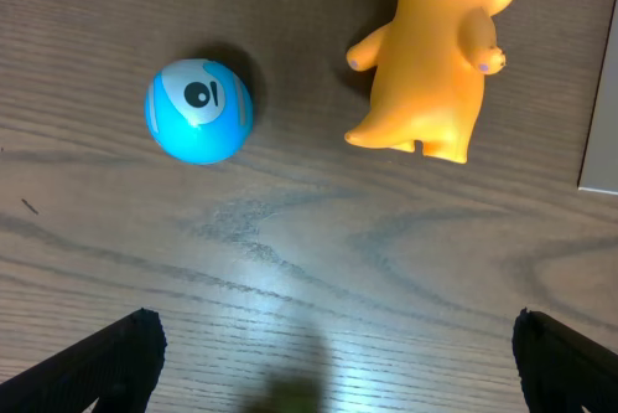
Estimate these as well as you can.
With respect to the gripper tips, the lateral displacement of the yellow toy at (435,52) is 0.052 metres right.
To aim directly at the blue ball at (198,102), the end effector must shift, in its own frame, up.
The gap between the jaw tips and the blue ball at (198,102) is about 0.151 metres.
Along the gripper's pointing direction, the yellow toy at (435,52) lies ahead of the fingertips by 0.145 metres.
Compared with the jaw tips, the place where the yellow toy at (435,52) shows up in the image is higher.
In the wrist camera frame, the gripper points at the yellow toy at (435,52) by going up.
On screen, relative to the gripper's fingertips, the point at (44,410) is lower.
